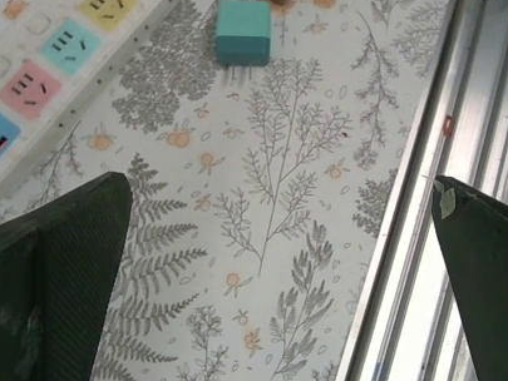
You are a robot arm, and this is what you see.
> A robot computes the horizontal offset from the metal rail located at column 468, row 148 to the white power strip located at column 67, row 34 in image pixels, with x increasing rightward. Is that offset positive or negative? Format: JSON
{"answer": "negative"}
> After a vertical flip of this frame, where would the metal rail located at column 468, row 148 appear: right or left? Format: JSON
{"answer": "right"}
